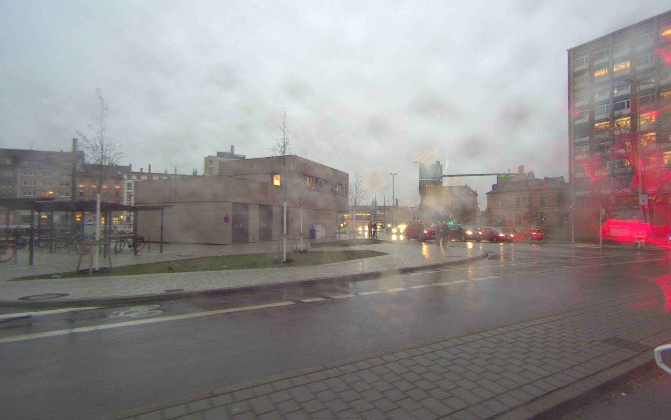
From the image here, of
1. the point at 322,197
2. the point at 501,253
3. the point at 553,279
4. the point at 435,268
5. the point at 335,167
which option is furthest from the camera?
the point at 501,253

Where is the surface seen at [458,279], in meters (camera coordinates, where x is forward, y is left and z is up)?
(8.84, -3.09, -1.64)

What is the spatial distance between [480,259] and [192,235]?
19.0 meters

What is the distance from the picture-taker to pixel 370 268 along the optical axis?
10238 mm

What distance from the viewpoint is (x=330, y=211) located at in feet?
128

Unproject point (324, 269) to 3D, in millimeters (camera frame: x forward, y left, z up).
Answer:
(10336, 424, -1633)

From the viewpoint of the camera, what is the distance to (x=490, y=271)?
9.89 m

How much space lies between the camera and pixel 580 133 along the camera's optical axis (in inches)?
2819

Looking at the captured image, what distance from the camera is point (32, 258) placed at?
14458 millimetres

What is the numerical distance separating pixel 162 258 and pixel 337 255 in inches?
315

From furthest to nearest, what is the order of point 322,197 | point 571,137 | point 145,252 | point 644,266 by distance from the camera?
point 571,137
point 322,197
point 644,266
point 145,252

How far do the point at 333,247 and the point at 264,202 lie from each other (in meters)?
9.71

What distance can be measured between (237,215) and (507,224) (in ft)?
165

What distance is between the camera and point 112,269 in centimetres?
1235

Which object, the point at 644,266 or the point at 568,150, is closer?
the point at 644,266

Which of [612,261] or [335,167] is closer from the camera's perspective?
[612,261]

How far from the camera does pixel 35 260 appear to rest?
1386cm

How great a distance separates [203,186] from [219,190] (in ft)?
5.01

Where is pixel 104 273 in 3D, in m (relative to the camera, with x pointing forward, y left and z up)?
(10.37, 7.04, -1.77)

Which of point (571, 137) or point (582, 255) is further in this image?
point (571, 137)

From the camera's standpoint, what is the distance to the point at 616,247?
25233mm

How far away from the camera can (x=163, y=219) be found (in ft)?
83.8

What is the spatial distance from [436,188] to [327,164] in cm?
1508
